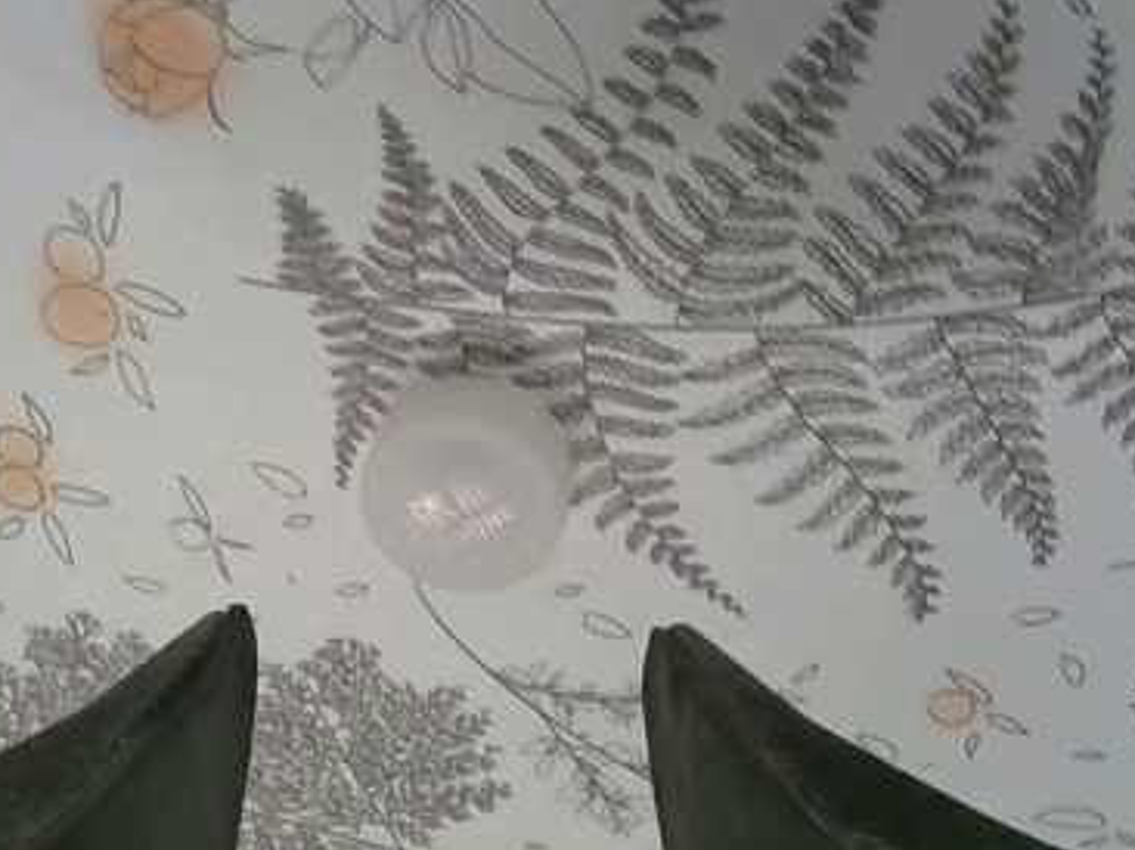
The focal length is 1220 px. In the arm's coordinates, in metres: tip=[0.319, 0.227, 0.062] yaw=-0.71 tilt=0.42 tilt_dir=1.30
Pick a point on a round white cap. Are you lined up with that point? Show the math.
Round white cap: pixel (466, 485)
Spot straight below the gripper: (513, 457)
Gap right in the image ≈ -0.007 m
Gap up in the image ≈ -0.005 m
Image right, in the arm's axes = (cos(yaw), sin(yaw)) = (cos(-0.71), sin(-0.71)) = (0.758, -0.652)
Image up, in the arm's axes = (-sin(yaw), cos(yaw)) = (0.652, 0.758)
Move = gap right × image right + gap up × image up = -0.007 × (0.758, -0.652) + (-0.005) × (0.652, 0.758) = (-0.009, 0.001) m
Target = tip + move = (0.319, 0.227) + (-0.009, 0.001) = (0.310, 0.228) m
Length of the move = √((-0.009)² + 0.001²) = 0.009 m
Lined up (within 0.02 m)? 0.009 < 0.02, so yes
